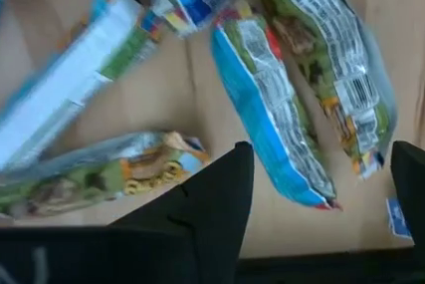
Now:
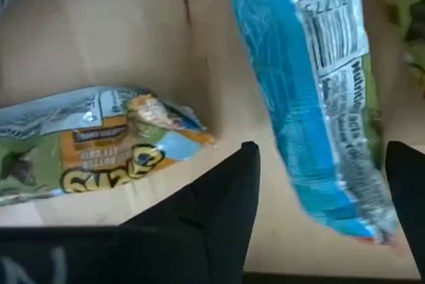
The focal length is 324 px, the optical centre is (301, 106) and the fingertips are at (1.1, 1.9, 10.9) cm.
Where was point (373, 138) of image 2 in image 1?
[311, 140]
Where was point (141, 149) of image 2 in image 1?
[170, 163]
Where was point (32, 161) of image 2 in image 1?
[105, 177]
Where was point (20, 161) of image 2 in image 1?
[97, 177]
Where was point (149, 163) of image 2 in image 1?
[174, 172]
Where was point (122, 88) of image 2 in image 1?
[153, 131]
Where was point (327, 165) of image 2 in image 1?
[284, 158]
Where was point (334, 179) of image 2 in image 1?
[290, 166]
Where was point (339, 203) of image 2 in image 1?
[296, 182]
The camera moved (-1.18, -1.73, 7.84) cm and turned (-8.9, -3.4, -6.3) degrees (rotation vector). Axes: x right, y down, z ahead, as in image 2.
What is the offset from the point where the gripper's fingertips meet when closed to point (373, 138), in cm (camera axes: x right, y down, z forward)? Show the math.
Same point in image 1: (311, 140)
Lens distortion: small
Without the rotation = (311, 140) rotated by (8.9, 3.4, 6.3) degrees = (329, 92)
Shift in y = 92 - 138 = -46 px
Pixels from centre = 92 - 106 = -14 px
Depth = (focal length × move down - pixels from centre × move ahead) / shift = (324 × (-1.73) - (-14) × 7.84) / (-46) = (-560.52 - (-109.76)) / (-46) = -450.76 / (-46) = 9.8 cm
Right of the camera = (x - centre x) × depth / focal length = (373 - 301) × 9.8 / 324 = 2.2 cm
Down from the camera = (y - centre y) × depth / focal length = (138 - 106) × 9.8 / 324 = 1.0 cm
From the fingertips = (right, down, depth) - fingertips = (2.2, 1.0, 9.8) - (1.1, 1.9, 10.9) = (1.1, -0.9, -1.1) cm
Would the fingertips close on that exact spot? maybe
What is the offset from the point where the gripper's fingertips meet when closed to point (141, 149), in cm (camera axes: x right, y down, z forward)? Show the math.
Same point in image 1: (170, 163)
Lens distortion: small
Without the rotation = (170, 163) rotated by (8.9, 3.4, 6.3) degrees = (191, 98)
Shift in y = 98 - 149 = -51 px
Pixels from centre = 98 - 106 = -8 px
Depth = (focal length × move down - pixels from centre × move ahead) / shift = (324 × (-1.73) - (-8) × 7.84) / (-51) = (-560.52 - (-62.72)) / (-51) = -497.8 / (-51) = 9.8 cm
Right of the camera = (x - centre x) × depth / focal length = (141 - 301) × 9.8 / 324 = -4.8 cm
Down from the camera = (y - centre y) × depth / focal length = (149 - 106) × 9.8 / 324 = 1.3 cm
From the fingertips = (right, down, depth) - fingertips = (-4.8, 1.3, 9.8) - (1.1, 1.9, 10.9) = (-5.9, -0.6, -1.1) cm
Would the fingertips close on that exact spot? no
